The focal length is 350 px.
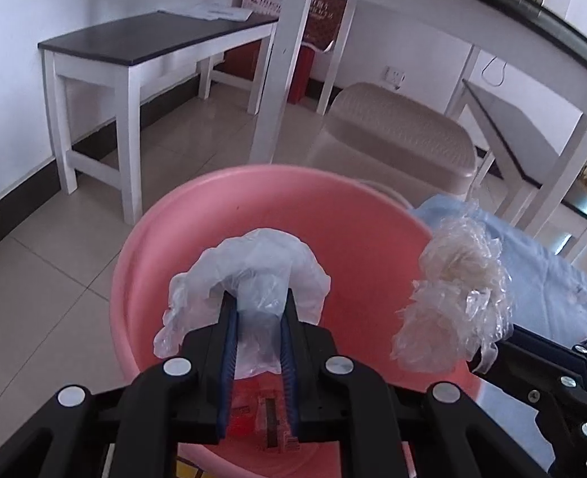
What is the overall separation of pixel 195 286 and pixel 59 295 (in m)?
0.735

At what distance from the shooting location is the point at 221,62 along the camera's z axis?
1.546 m

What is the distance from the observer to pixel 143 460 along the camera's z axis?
1.95 inches

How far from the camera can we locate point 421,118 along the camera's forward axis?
1.979 feet

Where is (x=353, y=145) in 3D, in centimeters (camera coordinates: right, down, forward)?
(9.4, -14.4, 52.1)

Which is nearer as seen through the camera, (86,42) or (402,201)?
(402,201)

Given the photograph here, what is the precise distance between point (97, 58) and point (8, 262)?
54.3 centimetres

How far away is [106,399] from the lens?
0.229 feet

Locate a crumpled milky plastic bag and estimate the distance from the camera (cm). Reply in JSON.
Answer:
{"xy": [256, 266], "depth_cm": 11.5}

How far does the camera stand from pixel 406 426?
0.233 feet

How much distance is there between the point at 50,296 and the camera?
0.640 m

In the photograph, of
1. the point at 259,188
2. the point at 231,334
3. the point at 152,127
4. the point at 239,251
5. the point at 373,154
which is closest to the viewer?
the point at 231,334

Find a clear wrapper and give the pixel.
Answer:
(262, 418)

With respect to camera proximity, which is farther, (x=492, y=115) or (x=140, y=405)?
(x=492, y=115)

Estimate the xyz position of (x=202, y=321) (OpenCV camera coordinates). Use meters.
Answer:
(-0.032, 0.030, 0.120)

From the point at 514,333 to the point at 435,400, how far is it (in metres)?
0.084

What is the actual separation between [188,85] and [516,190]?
134.2 centimetres

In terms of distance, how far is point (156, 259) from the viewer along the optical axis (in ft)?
0.657

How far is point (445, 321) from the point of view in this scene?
118mm
